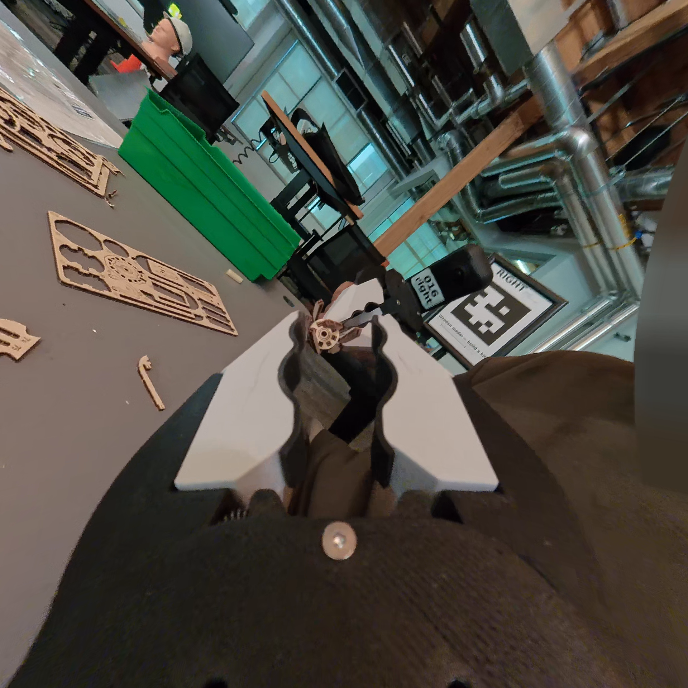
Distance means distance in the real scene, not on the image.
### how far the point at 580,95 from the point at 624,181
0.77 m.

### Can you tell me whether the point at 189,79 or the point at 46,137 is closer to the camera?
The point at 46,137.

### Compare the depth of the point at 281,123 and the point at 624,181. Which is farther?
The point at 624,181.

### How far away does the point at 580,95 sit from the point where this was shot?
2.23 m.

